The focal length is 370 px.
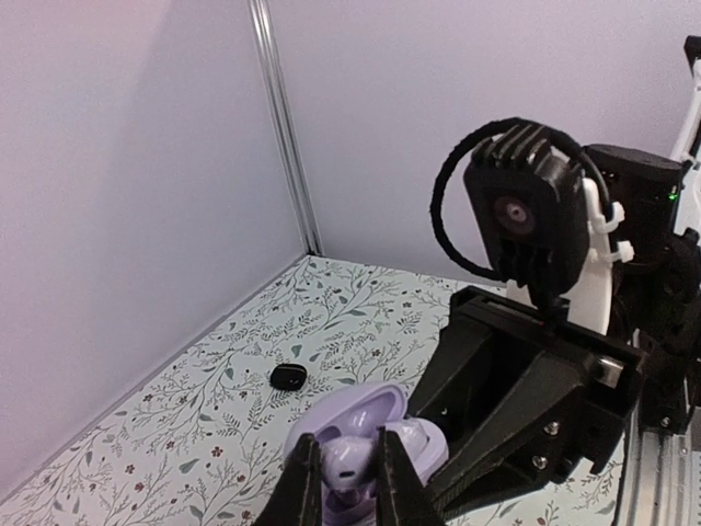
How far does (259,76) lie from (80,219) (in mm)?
482

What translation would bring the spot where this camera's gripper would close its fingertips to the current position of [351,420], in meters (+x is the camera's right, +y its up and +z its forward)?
(0.001, 0.002, 0.013)

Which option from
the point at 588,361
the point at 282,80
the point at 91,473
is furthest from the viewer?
the point at 282,80

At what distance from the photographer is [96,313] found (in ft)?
1.706

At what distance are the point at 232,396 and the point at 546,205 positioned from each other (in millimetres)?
539

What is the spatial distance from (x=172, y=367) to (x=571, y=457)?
643 mm

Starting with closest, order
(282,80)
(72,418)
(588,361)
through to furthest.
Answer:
1. (588,361)
2. (72,418)
3. (282,80)

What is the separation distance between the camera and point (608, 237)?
0.111 m

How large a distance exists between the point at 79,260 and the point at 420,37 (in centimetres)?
67.7

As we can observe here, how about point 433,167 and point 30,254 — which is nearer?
point 30,254

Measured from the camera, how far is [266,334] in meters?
0.652

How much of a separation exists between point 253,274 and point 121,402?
15.47 inches

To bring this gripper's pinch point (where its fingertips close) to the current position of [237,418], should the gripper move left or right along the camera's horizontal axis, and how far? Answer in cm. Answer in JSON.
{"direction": "left", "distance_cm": 15.8}

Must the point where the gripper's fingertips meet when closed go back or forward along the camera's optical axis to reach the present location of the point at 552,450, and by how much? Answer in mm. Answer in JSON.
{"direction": "forward", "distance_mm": 23}

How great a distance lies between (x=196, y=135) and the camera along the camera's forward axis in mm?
642

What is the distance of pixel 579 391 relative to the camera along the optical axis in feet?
0.356

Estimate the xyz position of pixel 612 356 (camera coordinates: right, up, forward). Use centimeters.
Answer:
(10.5, -3.9, 11.9)

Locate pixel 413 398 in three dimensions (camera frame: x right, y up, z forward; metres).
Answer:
(0.025, -0.052, 0.131)

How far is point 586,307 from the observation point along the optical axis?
0.132 metres

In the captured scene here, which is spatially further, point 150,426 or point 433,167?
point 433,167

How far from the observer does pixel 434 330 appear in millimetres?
584

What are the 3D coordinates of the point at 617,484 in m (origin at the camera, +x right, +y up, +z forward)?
(0.295, -0.247, 0.282)

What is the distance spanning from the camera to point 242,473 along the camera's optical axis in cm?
40.2

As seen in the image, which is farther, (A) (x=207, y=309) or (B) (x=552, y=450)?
(A) (x=207, y=309)

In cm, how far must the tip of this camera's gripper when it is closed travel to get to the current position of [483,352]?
7.3

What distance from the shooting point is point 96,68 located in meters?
0.456

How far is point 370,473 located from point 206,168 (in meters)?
0.699
